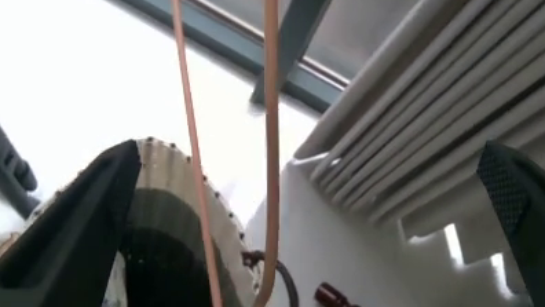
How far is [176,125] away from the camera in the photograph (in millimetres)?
1200

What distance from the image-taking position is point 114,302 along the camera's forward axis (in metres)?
0.775

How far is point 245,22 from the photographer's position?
1.274 m

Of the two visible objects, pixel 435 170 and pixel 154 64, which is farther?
pixel 154 64

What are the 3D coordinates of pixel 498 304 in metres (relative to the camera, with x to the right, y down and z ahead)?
(0.640, 0.428, 1.240)

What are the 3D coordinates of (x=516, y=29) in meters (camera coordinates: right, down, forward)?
(0.337, -0.171, 0.614)

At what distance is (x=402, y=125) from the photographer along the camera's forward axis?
869 mm

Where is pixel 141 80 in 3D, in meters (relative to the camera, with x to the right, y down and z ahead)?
(-0.359, -0.199, 1.224)

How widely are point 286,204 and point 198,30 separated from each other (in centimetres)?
54.9

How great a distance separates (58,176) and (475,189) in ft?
3.109

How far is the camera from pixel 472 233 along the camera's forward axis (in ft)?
3.852

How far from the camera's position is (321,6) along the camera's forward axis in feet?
2.949

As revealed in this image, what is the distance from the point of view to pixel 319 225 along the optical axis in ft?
3.840

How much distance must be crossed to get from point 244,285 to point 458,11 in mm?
533

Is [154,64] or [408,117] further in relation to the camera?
[154,64]

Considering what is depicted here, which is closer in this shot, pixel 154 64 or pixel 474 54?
pixel 474 54

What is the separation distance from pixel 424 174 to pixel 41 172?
881mm

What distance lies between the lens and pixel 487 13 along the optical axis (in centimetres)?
62.1

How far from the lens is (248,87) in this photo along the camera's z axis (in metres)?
1.306

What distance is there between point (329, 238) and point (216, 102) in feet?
1.598

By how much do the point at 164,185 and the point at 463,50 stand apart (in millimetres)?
545
